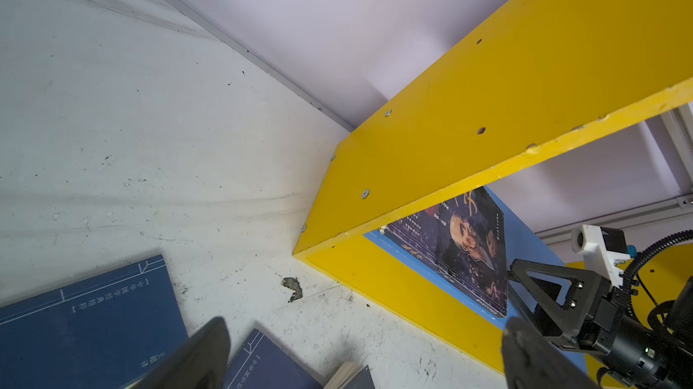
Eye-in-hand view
**Question:** Figure out the three-component gripper-frame offset to the navy book at x=72, y=343.
**Answer:** Left 22.5 cm / down 11.5 cm / forward 7.8 cm.

